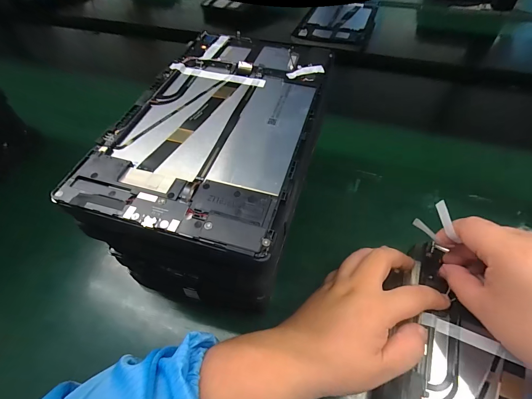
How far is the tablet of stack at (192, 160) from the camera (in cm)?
23.5
